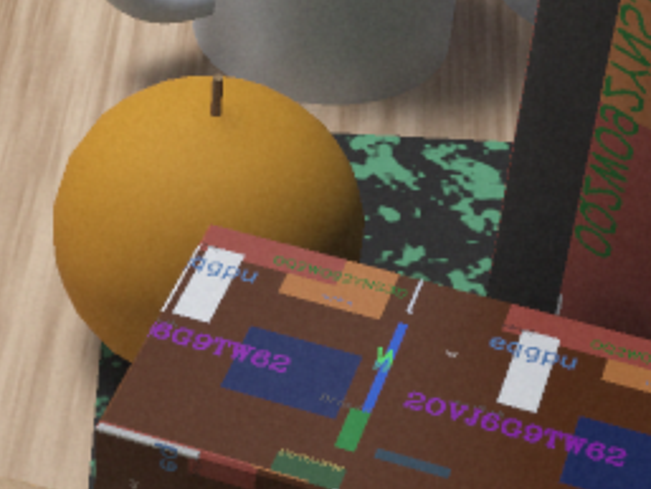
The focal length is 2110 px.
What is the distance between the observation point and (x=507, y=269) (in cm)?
46.2

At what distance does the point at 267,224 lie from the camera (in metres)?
0.468

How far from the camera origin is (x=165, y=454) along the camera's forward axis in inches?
15.42

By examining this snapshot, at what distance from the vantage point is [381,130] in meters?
0.594

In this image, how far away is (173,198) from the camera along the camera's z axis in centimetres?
46.6

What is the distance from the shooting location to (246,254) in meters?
0.433
